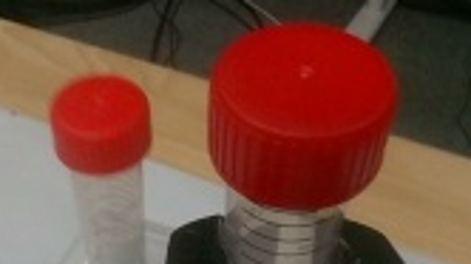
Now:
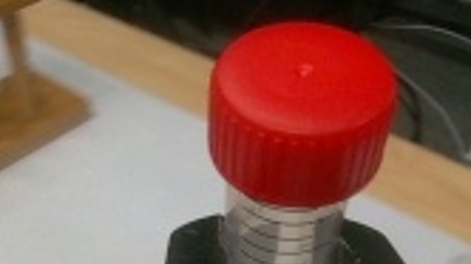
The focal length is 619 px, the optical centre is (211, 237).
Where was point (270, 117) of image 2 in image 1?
moved
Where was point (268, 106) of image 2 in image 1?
moved
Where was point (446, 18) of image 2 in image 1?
out of view
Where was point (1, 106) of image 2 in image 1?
out of view
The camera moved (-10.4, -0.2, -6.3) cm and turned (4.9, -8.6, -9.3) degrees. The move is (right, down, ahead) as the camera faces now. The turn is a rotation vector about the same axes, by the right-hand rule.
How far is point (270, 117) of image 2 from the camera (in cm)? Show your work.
In image 1: it moved, so can't triangulate
Depth ≈ 5.5 cm
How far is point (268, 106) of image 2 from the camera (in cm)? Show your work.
In image 1: it moved, so can't triangulate
Depth ≈ 5.6 cm
